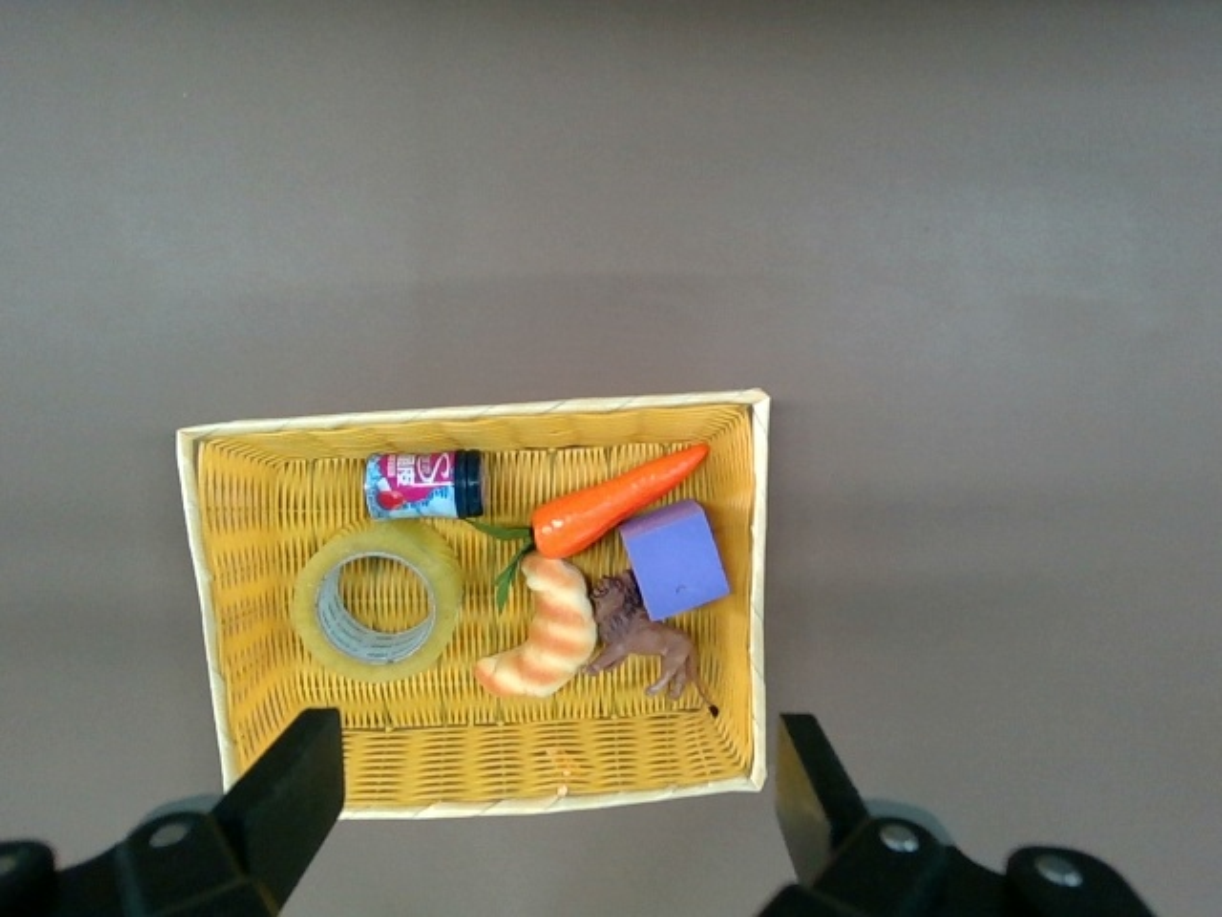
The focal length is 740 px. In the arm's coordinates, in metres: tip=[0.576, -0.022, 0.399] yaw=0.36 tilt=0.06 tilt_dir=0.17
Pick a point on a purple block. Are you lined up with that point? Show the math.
Purple block: at (673, 549)
Spot straight below the gripper: (567, 475)
Gap right in the picture ≈ 0.072 m
Gap up in the picture ≈ -0.046 m
Picture right, in the arm's axes = (cos(yaw), sin(yaw)) = (cos(0.36), sin(0.36)) = (0.936, 0.352)
Picture up, in the arm's axes = (-sin(yaw), cos(yaw)) = (-0.352, 0.936)
Move = gap right · picture right + gap up · picture up = 0.072 · (0.936, 0.352) + (-0.046) · (-0.352, 0.936) = (0.084, -0.018) m
Target = tip + move = (0.576, -0.022) + (0.084, -0.018) = (0.660, -0.040) m
Length of the move = √(0.084² + (-0.018)²) = 0.086 m
Lined up (within 0.02 m)? 0.086 ≥ 0.02, so no
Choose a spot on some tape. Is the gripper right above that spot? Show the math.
Tape: at (367, 654)
Spot straight below the gripper: (567, 475)
Gap right in the picture ≈ -0.145 m
Gap up in the picture ≈ -0.119 m
Picture right, in the arm's axes = (cos(yaw), sin(yaw)) = (cos(0.36), sin(0.36)) = (0.936, 0.352)
Picture up, in the arm's axes = (-sin(yaw), cos(yaw)) = (-0.352, 0.936)
Move = gap right · picture right + gap up · picture up = -0.145 · (0.936, 0.352) + (-0.119) · (-0.352, 0.936) = (-0.094, -0.162) m
Target = tip + move = (0.576, -0.022) + (-0.094, -0.162) = (0.482, -0.184) m
Length of the move = √((-0.094)² + (-0.162)²) = 0.187 m
Lined up (within 0.02 m)? 0.187 ≥ 0.02, so no
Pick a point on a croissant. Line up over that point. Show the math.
Croissant: at (531, 669)
Spot straight below the gripper: (567, 475)
Gap right in the picture ≈ -0.030 m
Gap up in the picture ≈ -0.139 m
Picture right, in the arm's axes = (cos(yaw), sin(yaw)) = (cos(0.36), sin(0.36)) = (0.936, 0.352)
Picture up, in the arm's axes = (-sin(yaw), cos(yaw)) = (-0.352, 0.936)
Move = gap right · picture right + gap up · picture up = -0.030 · (0.936, 0.352) + (-0.139) · (-0.352, 0.936) = (0.021, -0.141) m
Target = tip + move = (0.576, -0.022) + (0.021, -0.141) = (0.597, -0.163) m
Length of the move = √(0.021² + (-0.141)²) = 0.143 m
Already lined up (within 0.02 m)? 0.143 ≥ 0.02, so no
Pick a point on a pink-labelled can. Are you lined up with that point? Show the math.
Pink-labelled can: at (409, 486)
Spot straight below the gripper: (567, 475)
Gap right in the picture ≈ -0.107 m
Gap up in the picture ≈ 0.003 m
Picture right, in the arm's axes = (cos(yaw), sin(yaw)) = (cos(0.36), sin(0.36)) = (0.936, 0.352)
Picture up, in the arm's axes = (-sin(yaw), cos(yaw)) = (-0.352, 0.936)
Move = gap right · picture right + gap up · picture up = -0.107 · (0.936, 0.352) + 0.003 · (-0.352, 0.936) = (-0.101, -0.035) m
Target = tip + move = (0.576, -0.022) + (-0.101, -0.035) = (0.475, -0.057) m
Length of the move = √((-0.101)² + (-0.035)²) = 0.107 m
Lined up (within 0.02 m)? 0.107 ≥ 0.02, so no
